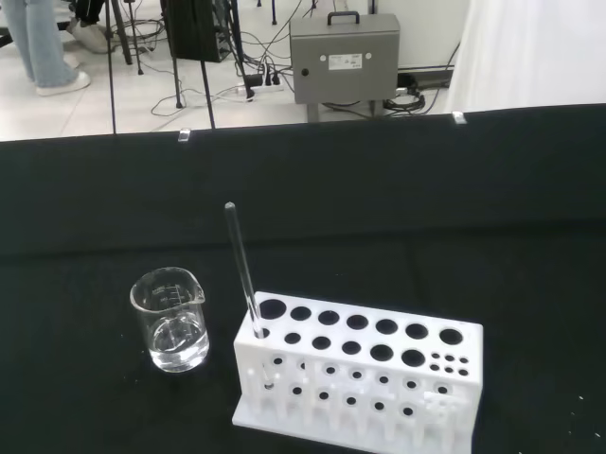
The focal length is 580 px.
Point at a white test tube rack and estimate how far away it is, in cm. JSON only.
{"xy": [375, 380], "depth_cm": 53.8}
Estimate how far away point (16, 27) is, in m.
2.818
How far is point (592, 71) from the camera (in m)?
1.427
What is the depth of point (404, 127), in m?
1.037
